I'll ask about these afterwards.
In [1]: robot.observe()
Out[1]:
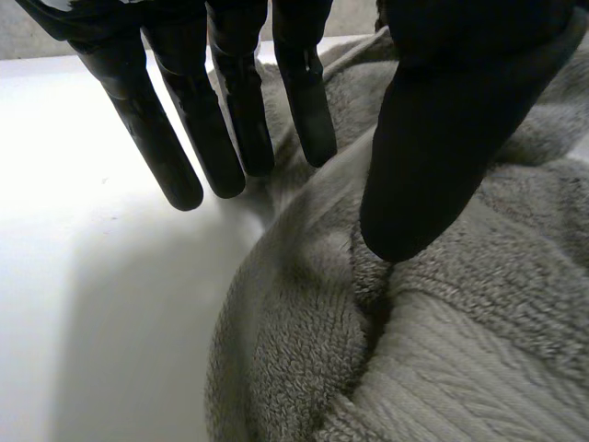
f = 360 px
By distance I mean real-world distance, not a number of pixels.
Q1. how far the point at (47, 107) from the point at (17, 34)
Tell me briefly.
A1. My estimate is 13.0 inches.

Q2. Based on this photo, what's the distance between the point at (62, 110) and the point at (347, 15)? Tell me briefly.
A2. Roughly 27.0 inches.

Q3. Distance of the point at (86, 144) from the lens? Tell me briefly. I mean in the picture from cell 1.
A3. Depth: 11.1 inches.

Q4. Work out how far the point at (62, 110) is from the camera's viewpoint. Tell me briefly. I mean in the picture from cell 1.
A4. Maybe 13.8 inches.

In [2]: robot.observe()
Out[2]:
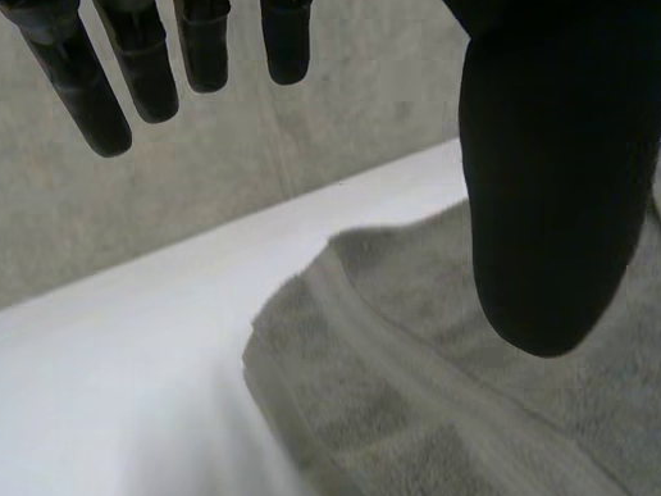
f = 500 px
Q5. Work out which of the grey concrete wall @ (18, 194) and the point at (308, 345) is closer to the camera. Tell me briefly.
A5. The point at (308, 345) is nearer.

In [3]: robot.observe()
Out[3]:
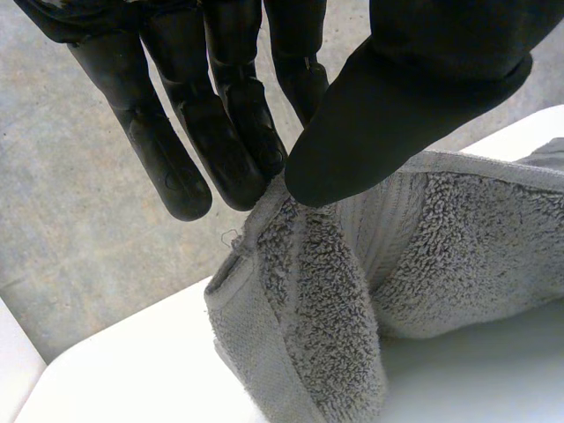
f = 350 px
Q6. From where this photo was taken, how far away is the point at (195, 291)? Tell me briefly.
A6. Somewhere near 23.7 inches.

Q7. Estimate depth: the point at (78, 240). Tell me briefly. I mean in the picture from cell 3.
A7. Close to 22.4 inches.

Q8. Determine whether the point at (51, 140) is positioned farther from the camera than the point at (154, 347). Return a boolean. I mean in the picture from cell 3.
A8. True

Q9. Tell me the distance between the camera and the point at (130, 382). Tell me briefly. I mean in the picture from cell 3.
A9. Close to 15.9 inches.

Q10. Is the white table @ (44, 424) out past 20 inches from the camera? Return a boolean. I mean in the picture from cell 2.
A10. False

